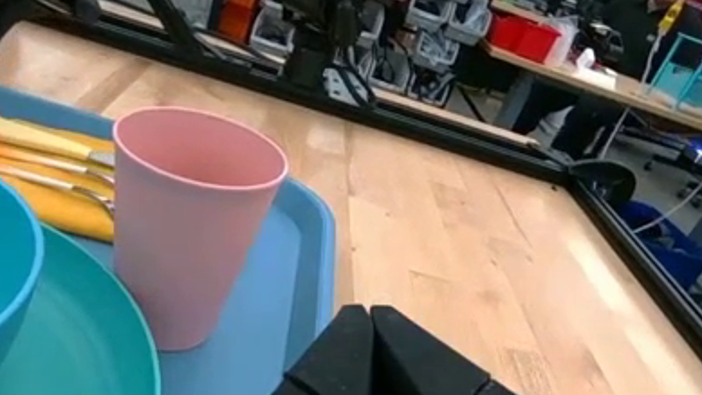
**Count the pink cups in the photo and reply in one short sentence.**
There is one pink cup.

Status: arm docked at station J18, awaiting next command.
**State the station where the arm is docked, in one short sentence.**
The arm is docked at station J18.

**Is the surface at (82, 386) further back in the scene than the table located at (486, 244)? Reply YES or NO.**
NO

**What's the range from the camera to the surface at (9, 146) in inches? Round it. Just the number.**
15

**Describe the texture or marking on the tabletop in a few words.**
Light wood grain in planks

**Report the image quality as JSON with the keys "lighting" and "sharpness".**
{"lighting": "bright indoor light", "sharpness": "slightly soft"}

